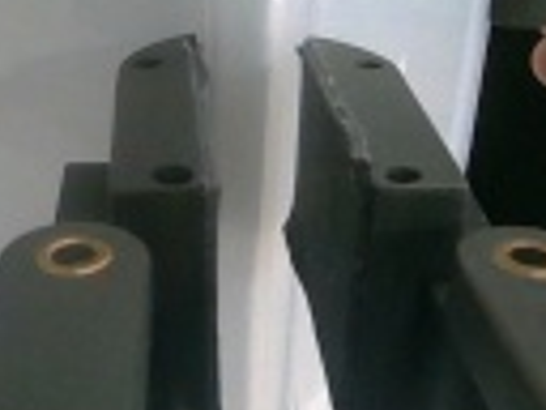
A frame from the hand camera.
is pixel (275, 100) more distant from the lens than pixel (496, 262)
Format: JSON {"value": true}
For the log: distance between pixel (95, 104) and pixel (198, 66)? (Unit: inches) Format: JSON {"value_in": 1.4}
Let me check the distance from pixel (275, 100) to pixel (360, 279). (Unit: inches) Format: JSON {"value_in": 1.7}
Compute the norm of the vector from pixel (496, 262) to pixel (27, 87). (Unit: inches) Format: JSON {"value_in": 3.8}
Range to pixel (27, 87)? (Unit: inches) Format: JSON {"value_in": 5.9}
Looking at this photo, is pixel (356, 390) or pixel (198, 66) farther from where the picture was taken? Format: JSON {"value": "pixel (198, 66)"}
